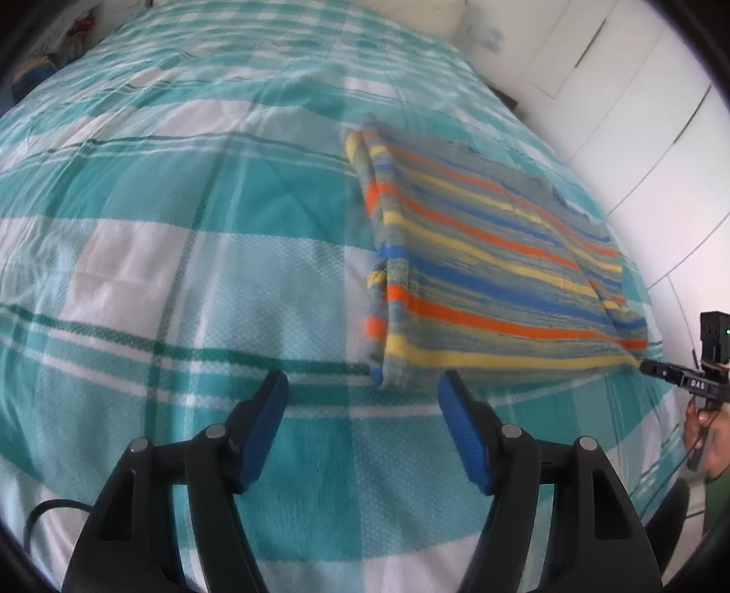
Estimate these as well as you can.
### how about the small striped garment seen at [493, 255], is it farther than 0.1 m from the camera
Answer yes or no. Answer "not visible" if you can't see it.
Yes

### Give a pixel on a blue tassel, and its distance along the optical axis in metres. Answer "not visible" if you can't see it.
not visible

